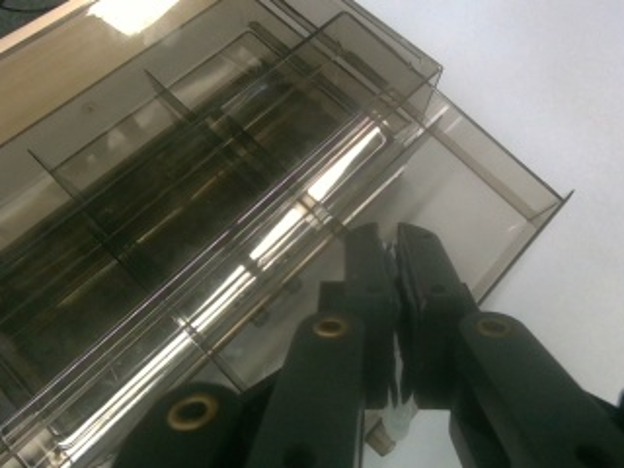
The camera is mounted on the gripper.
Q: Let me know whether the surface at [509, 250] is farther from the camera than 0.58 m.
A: no
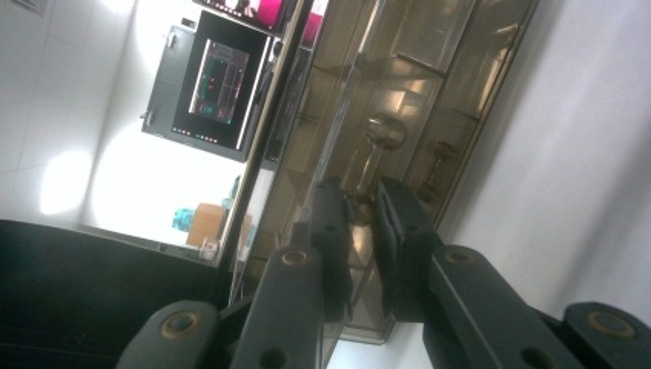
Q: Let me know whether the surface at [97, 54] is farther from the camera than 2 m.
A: yes
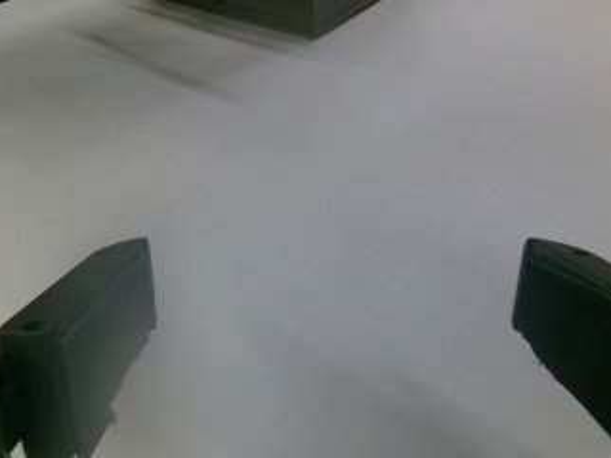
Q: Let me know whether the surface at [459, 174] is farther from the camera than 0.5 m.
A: no
